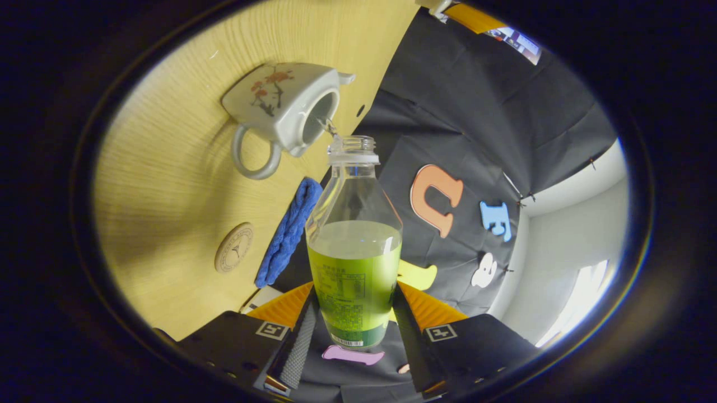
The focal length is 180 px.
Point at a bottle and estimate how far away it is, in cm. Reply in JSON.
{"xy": [354, 225], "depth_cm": 9.9}
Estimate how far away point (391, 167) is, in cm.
75.4
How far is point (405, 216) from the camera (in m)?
0.742
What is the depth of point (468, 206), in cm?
87.4
